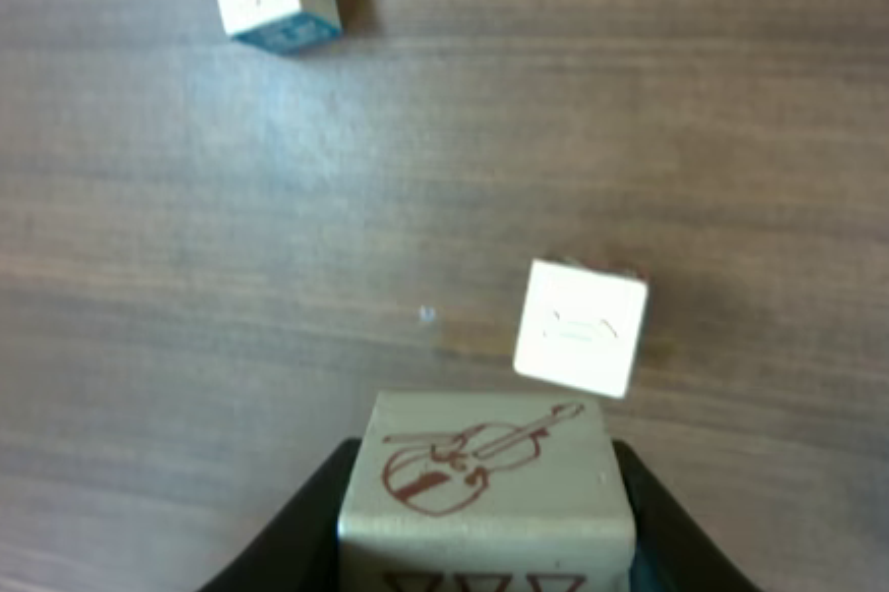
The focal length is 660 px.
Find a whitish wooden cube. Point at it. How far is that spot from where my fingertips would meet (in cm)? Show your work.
Where the fingertips would meet: pixel (486, 473), depth: about 9.5 cm
Whitish wooden cube: pixel (487, 515), depth: about 7.2 cm
Forward = object depth - fingertip depth = 7.2 - 9.5 = -2.3 cm
Right of the fingertips: about 0.0 cm
Down from the fingertips: about -0.4 cm
Total distance = sqrt(forward^2 + right^2 + down^2) = sqrt((-2.3)^2 + 0.0^2 + (-0.4)^2) = 2.3 cm
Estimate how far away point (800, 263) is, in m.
0.212
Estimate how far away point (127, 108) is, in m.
0.265
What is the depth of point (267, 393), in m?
0.258
